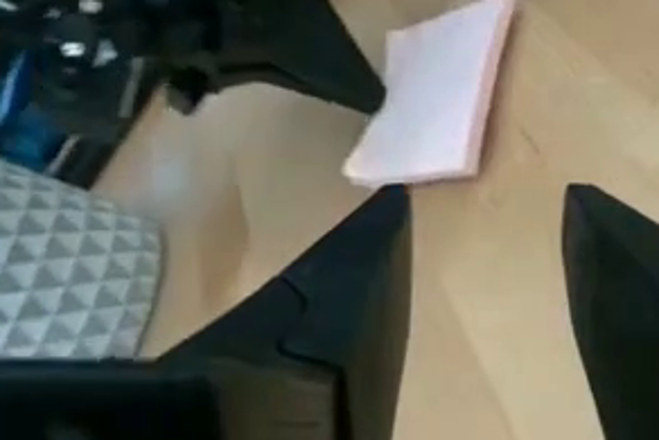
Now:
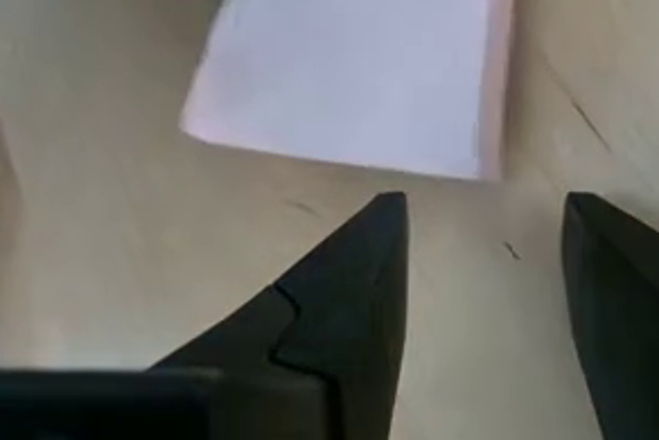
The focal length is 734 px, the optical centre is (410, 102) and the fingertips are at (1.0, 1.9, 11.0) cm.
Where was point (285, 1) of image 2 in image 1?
[405, 111]
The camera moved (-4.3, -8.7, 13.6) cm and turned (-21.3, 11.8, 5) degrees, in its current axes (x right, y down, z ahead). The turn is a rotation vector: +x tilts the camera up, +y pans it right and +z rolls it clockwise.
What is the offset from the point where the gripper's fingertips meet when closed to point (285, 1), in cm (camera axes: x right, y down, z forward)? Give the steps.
Same point in image 1: (405, 111)
Lens distortion: small
With the camera's turn undone = (405, 111) rotated by (21.3, -11.8, -5) degrees = (232, -170)
Parallax in y = -170 - 1 = -171 px
Pixels from centre = -170 - 102 = -272 px
Depth = (focal length * move down - pixels from centre * move ahead) / parallax = (734 * (-8.7) - (-272) * 13.6) / (-171) = (-6385.8 - (-3699.2)) / (-171) = -2686.6 / (-171) = 15.7 cm
Right of the camera = (x - centre x) * depth / focal length = (285 - 410) * 15.7 / 734 = -2.7 cm
Down from the camera = (y - centre y) * depth / focal length = (1 - 102) * 15.7 / 734 = -2.2 cm
Offset = (right, down, depth) - fingertips = (-2.7, -2.2, 15.7) - (1.0, 1.9, 11.0) = (-3.7, -4.1, 4.7) cm
Between the fingers? no
